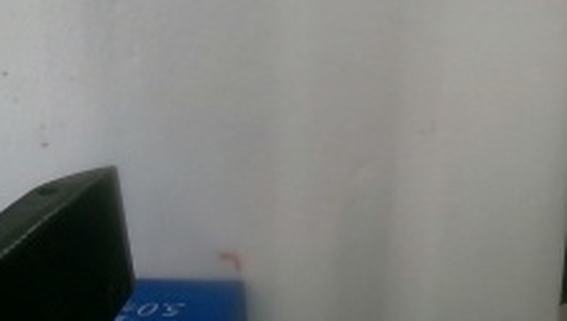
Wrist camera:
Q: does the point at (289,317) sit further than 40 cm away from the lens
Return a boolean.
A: False
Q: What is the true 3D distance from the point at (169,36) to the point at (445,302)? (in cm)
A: 16.3 cm
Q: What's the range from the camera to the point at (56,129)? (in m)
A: 0.239 m
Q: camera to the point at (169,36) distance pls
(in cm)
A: 22.3 cm
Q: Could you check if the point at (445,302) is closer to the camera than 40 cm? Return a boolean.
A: True
